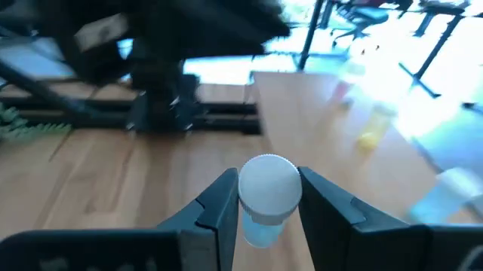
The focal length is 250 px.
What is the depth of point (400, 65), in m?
2.84
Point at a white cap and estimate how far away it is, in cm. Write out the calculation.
Location: (269, 178)
Edge pixels: (270, 154), (270, 224)
Apparent size = 224 - 154 = 70 px
Physical size ≈ 2.8 cm
Distance = focal length × physical size / apparent size = 250 × 2.8 / 70 = 10.0 cm
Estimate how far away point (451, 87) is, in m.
2.57
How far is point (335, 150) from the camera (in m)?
0.29
